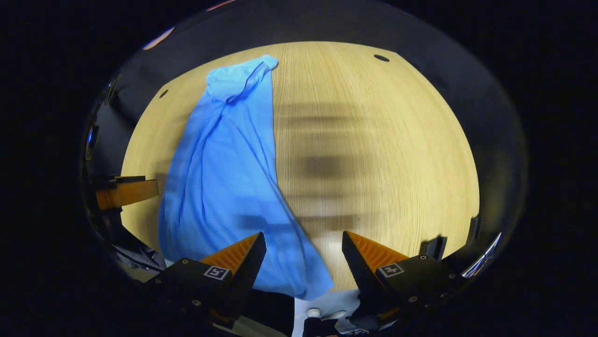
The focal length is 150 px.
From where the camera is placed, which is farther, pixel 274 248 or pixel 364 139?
pixel 364 139

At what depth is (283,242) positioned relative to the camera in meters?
0.17

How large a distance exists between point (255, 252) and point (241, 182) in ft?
0.37

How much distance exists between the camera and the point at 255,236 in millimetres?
134

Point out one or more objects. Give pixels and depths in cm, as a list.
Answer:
- table [373, 141]: 20.2 cm
- shirt [224, 178]: 19.8 cm

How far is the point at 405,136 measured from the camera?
0.20 metres

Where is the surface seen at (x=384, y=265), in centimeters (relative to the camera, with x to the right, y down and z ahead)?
(5.8, 7.2, 7.1)

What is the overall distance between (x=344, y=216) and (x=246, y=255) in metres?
0.13

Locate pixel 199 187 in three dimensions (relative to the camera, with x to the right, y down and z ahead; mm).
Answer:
(-158, 27, 195)

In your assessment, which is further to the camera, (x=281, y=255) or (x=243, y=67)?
(x=243, y=67)

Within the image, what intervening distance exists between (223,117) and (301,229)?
0.24 m

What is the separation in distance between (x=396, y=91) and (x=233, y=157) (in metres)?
0.36

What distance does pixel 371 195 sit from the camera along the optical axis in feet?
0.59

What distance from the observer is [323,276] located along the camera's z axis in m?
0.15

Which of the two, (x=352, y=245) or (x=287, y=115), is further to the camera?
(x=287, y=115)

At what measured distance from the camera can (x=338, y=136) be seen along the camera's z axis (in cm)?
20.9

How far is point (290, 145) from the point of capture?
0.21m

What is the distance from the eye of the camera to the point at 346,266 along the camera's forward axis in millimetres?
156
